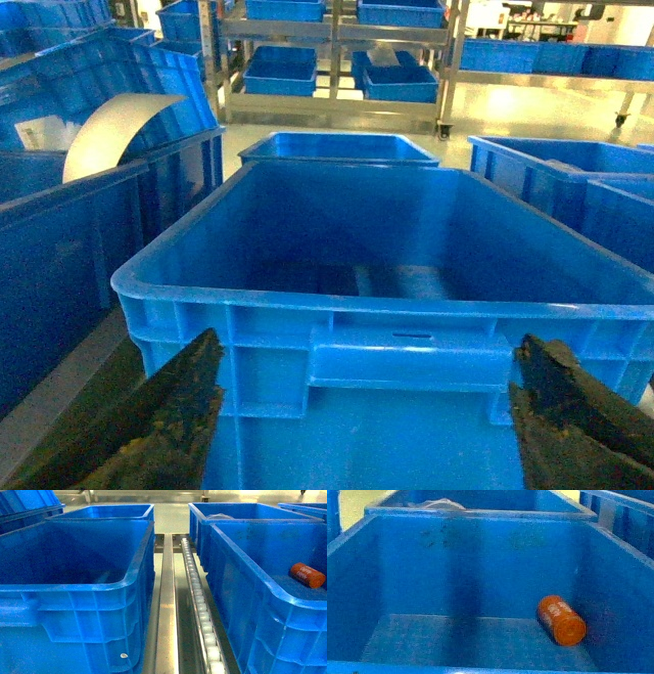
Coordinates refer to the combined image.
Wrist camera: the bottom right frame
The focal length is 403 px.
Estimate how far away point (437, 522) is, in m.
0.572
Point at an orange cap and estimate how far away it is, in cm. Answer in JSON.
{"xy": [561, 621], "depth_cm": 54.2}
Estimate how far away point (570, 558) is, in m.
0.585
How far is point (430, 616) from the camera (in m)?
0.614
